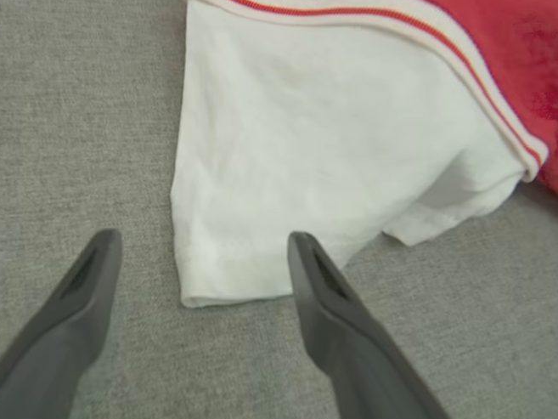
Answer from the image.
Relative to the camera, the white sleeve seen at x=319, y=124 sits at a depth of 15 cm.
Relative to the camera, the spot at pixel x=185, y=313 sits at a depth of 12 cm.
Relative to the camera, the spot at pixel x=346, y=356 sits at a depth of 8 cm.
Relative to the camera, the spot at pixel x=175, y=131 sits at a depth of 15 cm.
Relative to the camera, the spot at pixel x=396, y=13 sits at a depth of 16 cm.
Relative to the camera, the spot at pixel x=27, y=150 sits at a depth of 12 cm.
